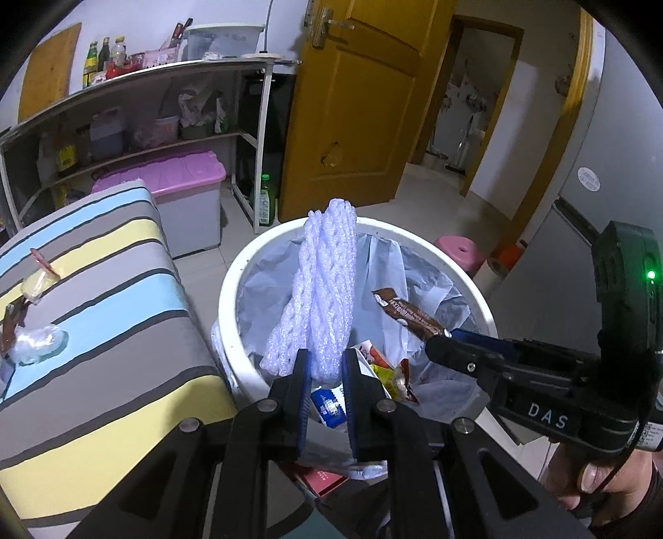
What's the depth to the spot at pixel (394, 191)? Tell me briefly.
Depth: 1517 millimeters.
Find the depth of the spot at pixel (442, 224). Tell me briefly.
The spot at pixel (442, 224) sits about 1520 millimeters away.
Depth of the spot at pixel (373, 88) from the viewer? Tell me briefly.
Approximately 857 millimeters.
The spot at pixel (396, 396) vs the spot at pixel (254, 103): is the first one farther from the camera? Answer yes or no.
No
